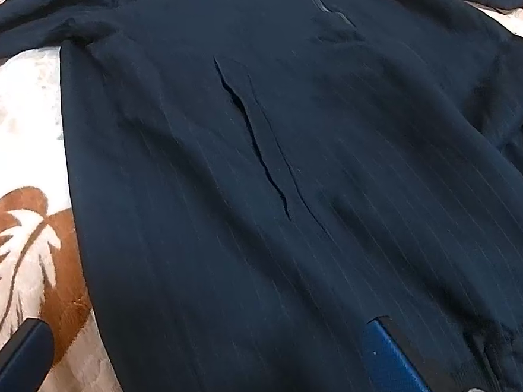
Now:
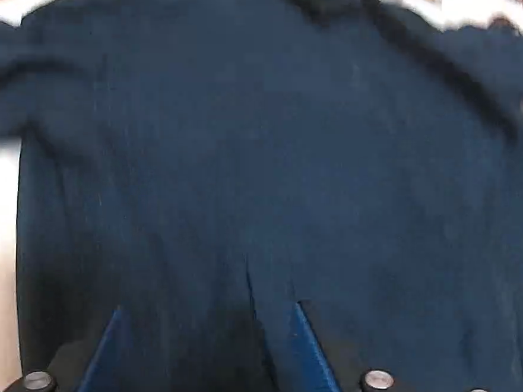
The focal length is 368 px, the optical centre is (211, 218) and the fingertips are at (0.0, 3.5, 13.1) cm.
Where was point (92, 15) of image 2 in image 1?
out of view
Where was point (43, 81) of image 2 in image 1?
[75, 8]
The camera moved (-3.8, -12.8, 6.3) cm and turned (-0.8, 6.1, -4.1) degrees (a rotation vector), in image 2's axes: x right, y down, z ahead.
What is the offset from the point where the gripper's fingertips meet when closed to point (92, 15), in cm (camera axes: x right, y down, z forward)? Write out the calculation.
Match in image 1: out of view, so can't triangulate
Estimated depth: about 26.5 cm
Right of the camera: about -10.0 cm
Down from the camera: about -17.2 cm
From the fingertips = (right, down, depth) - fingertips = (-10.0, -17.2, 26.5) - (0.0, 3.5, 13.1) = (-10.0, -20.7, 13.4) cm
Between the fingers? no
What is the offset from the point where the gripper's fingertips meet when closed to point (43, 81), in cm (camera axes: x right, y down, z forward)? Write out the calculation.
Match in image 1: (75, 8)
Lens distortion: too large to triangulate
Estimated depth: about 22.1 cm
Right of the camera: about -11.6 cm
Down from the camera: about -9.4 cm
From the fingertips = (right, down, depth) - fingertips = (-11.6, -9.4, 22.1) - (0.0, 3.5, 13.1) = (-11.6, -12.9, 9.0) cm
Between the fingers? no
